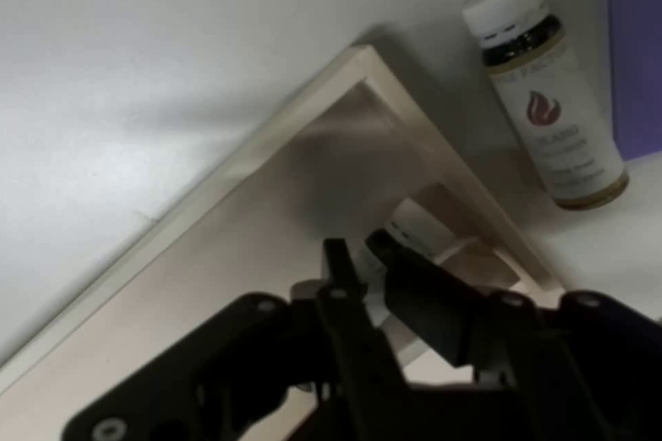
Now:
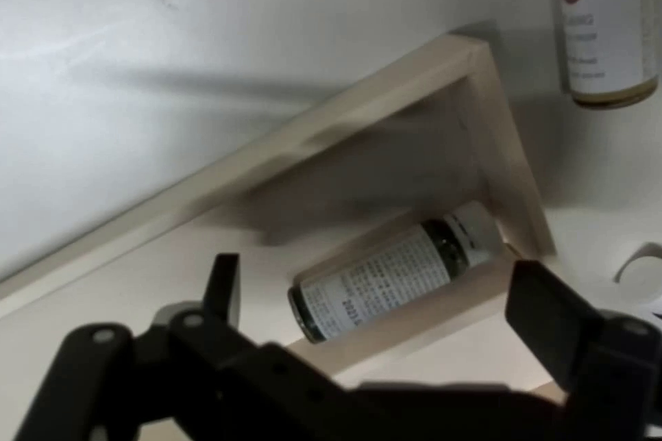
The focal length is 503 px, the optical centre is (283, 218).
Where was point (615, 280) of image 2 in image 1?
hidden
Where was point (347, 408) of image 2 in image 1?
on the gripper
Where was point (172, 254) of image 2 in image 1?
hidden
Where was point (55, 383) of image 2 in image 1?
on the gripper
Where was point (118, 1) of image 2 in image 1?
[111, 225]
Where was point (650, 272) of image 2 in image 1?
out of view
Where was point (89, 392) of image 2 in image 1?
on the gripper
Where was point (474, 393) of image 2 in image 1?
on the gripper
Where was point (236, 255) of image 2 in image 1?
on the gripper
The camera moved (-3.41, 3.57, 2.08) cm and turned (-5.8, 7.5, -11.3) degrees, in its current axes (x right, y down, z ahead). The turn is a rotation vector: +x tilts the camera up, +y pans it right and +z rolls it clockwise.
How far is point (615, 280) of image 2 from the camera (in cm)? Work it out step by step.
Same point in image 1: hidden, so can't triangulate
Depth by eye: about 22.0 cm
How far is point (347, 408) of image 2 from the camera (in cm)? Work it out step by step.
Same point in image 1: it moves with the camera, so can't triangulate
Depth by eye: about 8.0 cm
